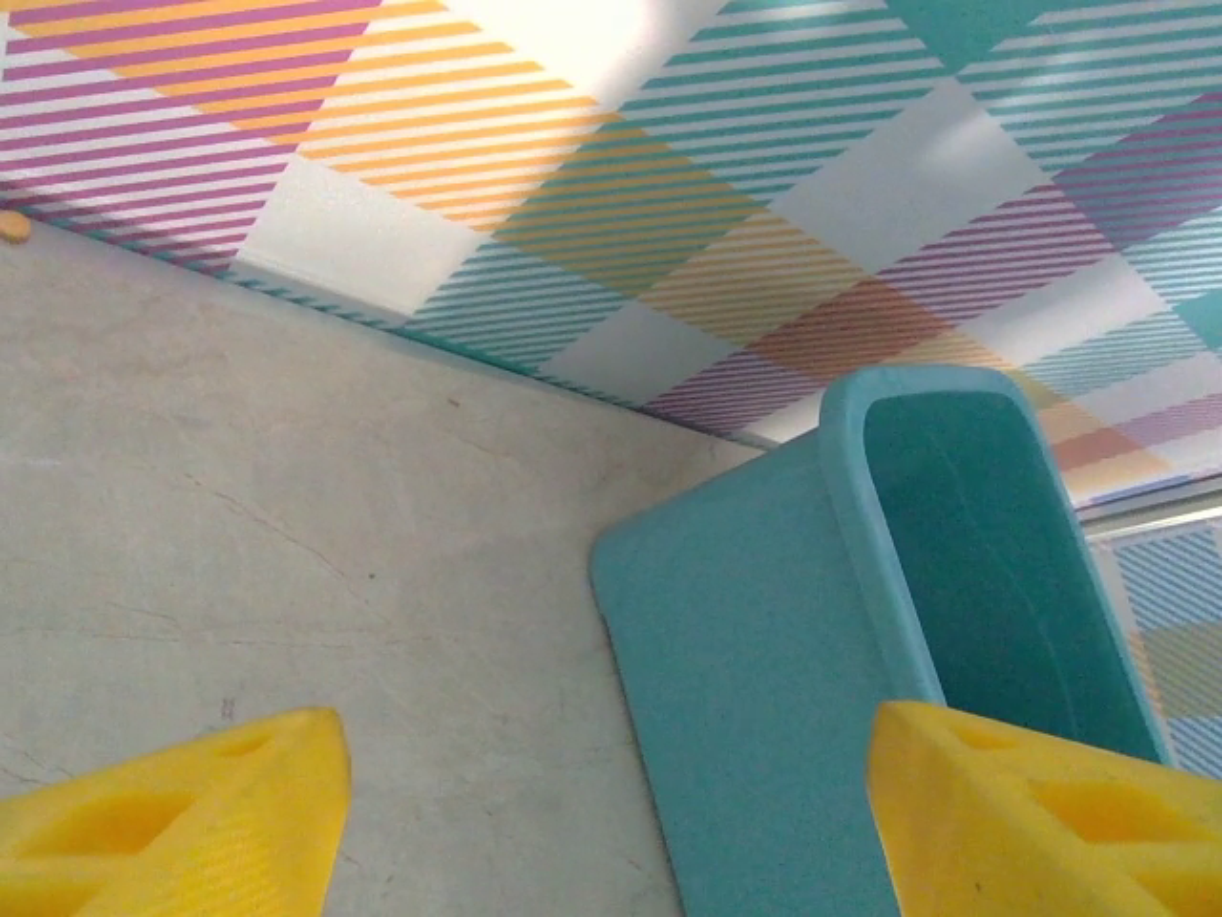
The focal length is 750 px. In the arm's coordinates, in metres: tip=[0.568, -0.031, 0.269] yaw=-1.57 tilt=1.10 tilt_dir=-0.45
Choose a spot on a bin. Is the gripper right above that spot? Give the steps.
Bin: pixel (892, 554)
Going straight down, the gripper lands at: (148, 810)
Error right in the image ≈ 0.181 m
Error up in the image ≈ 0.082 m
Image right, in the arm's axes = (cos(yaw), sin(yaw)) = (cos(-1.57), sin(-1.57)) = (0.001, -1.000)
Image up, in the arm's axes = (-sin(yaw), cos(yaw)) = (1.000, 0.001)
Move = error right × image right + error up × image up = 0.181 × (0.001, -1.000) + 0.082 × (1.000, 0.001) = (0.082, -0.181) m
Target = tip + move = (0.568, -0.031) + (0.082, -0.181) = (0.650, -0.212) m
Distance to move = √(0.082² + (-0.181)²) = 0.199 m
Lined up (within 0.02 m)? 0.199 ≥ 0.02, so no
